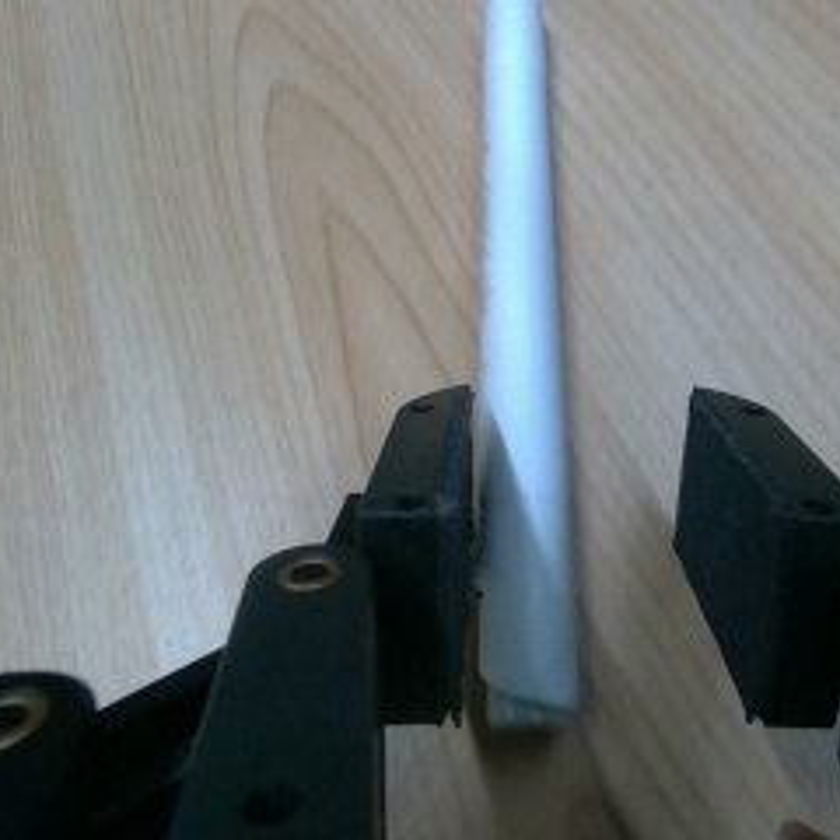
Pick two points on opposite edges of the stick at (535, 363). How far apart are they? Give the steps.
Real size ≈ 1.3 cm
Endpoints: (486, 365), (563, 362)
Apparent size = √((563 − 486)² + (365 − 362)²) = 77 px
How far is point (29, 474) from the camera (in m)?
0.120
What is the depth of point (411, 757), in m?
0.099
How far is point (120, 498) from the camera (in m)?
0.118
